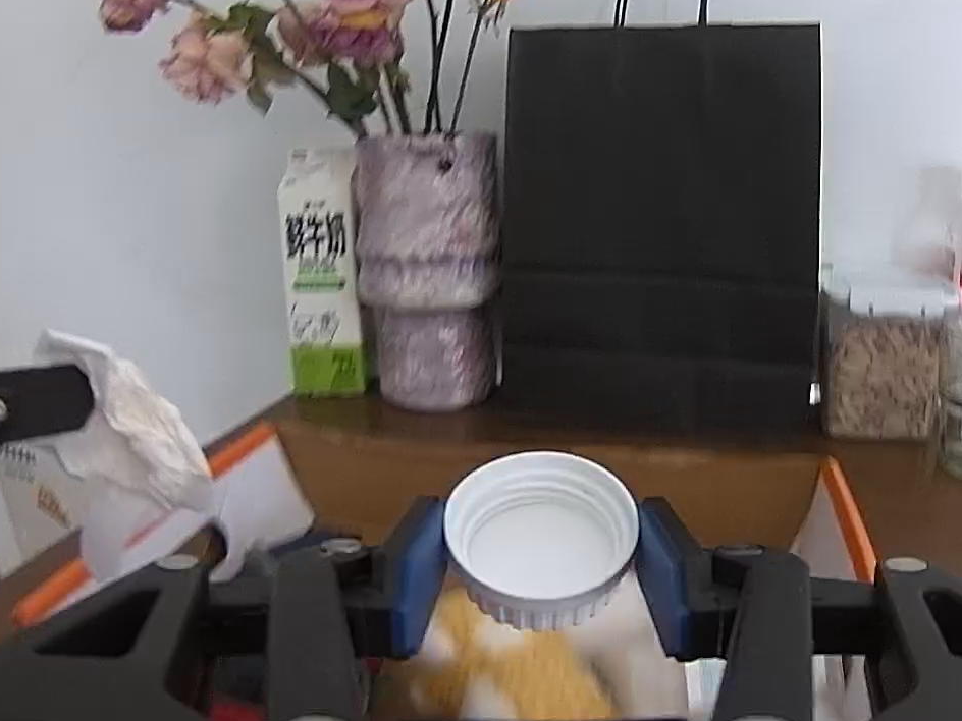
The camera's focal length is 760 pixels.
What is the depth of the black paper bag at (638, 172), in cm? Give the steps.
Real size ~ 24.3 cm
Edge pixels: (505, 170), (818, 176)
Size in pixels = sqrt((818 - 505)**2 + (176 - 170)**2) = 313 px
Depth = focal length * real size / size in pixels = 760 * 24.3 / 313 = 59.0 cm
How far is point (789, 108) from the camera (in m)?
0.515
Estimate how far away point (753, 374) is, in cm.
57.4
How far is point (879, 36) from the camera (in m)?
0.580
